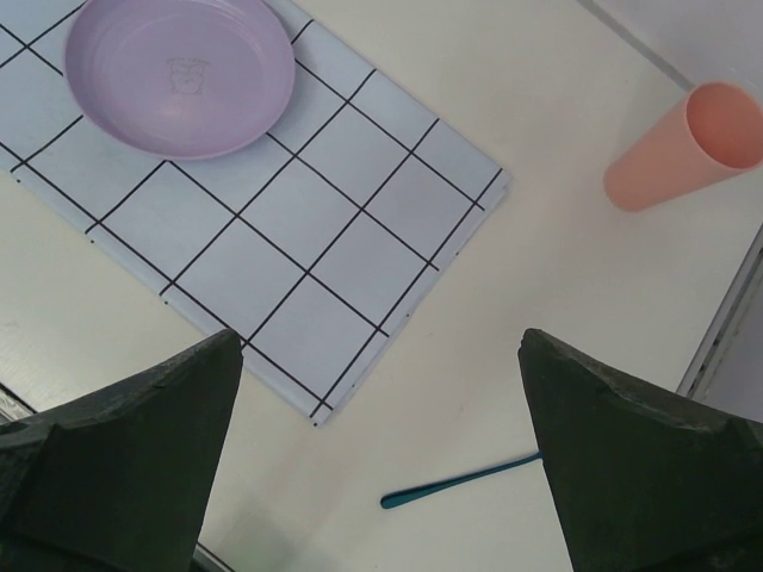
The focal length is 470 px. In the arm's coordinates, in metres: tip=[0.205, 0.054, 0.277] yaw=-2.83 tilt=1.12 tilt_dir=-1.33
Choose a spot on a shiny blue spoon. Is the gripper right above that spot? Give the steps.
Shiny blue spoon: pixel (396, 499)
Spot straight below the gripper: (334, 372)
Offset right in the image ≈ 0.056 m
Offset up in the image ≈ -0.107 m
Image right, in the arm's axes = (cos(yaw), sin(yaw)) = (cos(-2.83), sin(-2.83)) = (-0.952, -0.307)
Image up, in the arm's axes = (-sin(yaw), cos(yaw)) = (0.307, -0.952)
Move = offset right × image right + offset up × image up = 0.056 × (-0.952, -0.307) + (-0.107) × (0.307, -0.952) = (-0.086, 0.085) m
New position = tip + move = (0.205, 0.054) + (-0.086, 0.085) = (0.119, 0.139) m
Length of the move = √((-0.086)² + 0.085²) = 0.121 m
Lined up (within 0.02 m)? 0.121 ≥ 0.02, so no
